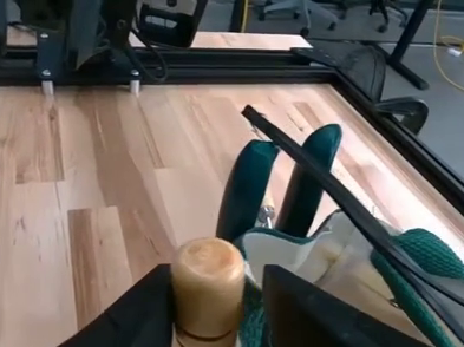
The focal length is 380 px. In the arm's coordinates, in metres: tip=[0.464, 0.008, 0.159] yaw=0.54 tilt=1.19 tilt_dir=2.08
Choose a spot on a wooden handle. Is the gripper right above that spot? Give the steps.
Wooden handle: at (208, 263)
Spot straight below the gripper: (225, 278)
Gap right in the picture ≈ -0.007 m
Gap up in the picture ≈ -0.008 m (as if seen from straight overhead; perspective puts the point's pixel above the landing spot)
Picture right, in the arm's axes = (cos(yaw), sin(yaw)) = (cos(0.54), sin(0.54)) = (0.858, 0.514)
Picture up, in the arm's axes = (-sin(yaw), cos(yaw)) = (-0.514, 0.858)
Move = gap right × picture right + gap up × picture up = -0.007 × (0.858, 0.514) + (-0.008) × (-0.514, 0.858) = (-0.002, -0.010) m
Target = tip + move = (0.464, 0.008) + (-0.002, -0.010) = (0.462, -0.002) m
Distance to move = √((-0.002)² + (-0.010)²) = 0.010 m
Lined up (within 0.02 m)? 0.010 < 0.02, so yes
